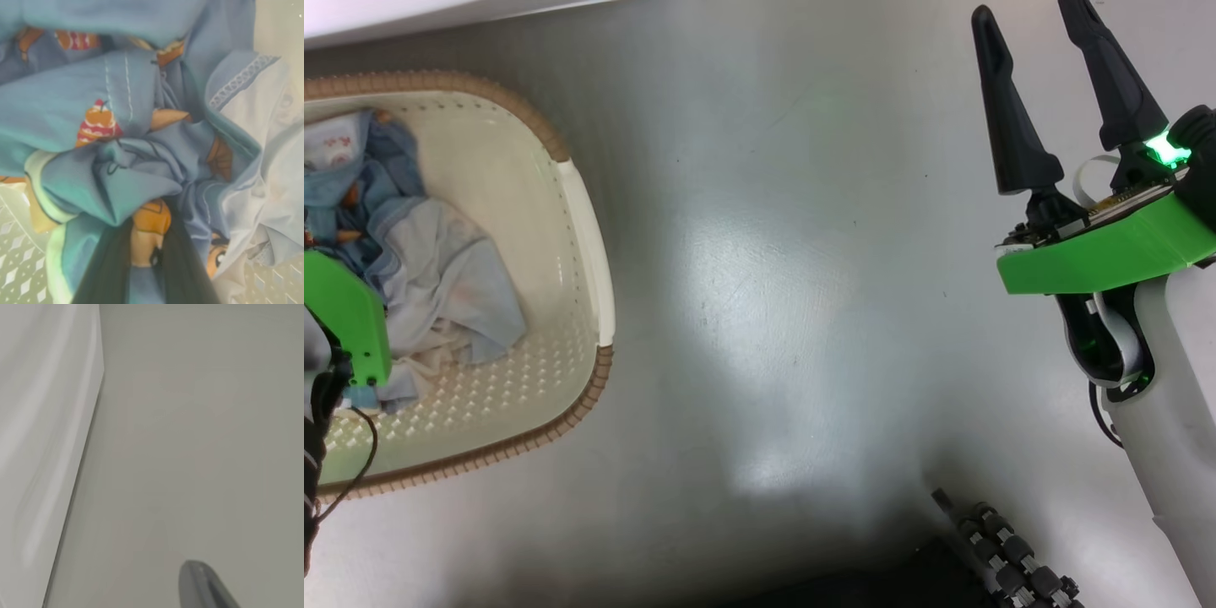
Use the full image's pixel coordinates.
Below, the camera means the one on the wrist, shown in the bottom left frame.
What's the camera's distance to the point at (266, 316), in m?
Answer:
0.761 m
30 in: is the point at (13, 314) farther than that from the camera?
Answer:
No
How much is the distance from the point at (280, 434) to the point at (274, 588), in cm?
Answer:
20.7 cm
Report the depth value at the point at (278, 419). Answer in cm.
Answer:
57.1 cm
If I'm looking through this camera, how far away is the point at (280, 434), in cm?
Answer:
54.9 cm
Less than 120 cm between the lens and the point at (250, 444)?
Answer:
Yes
